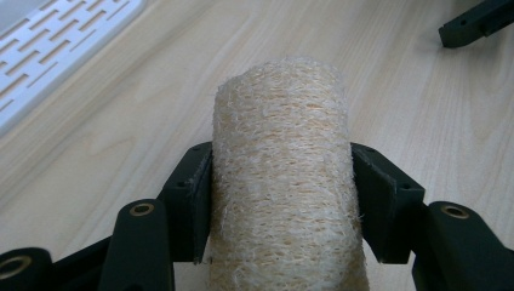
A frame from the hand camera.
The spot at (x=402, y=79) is 0 millimeters above the table.
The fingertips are 23 millimeters off the table.
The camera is 130 millimeters above the table.
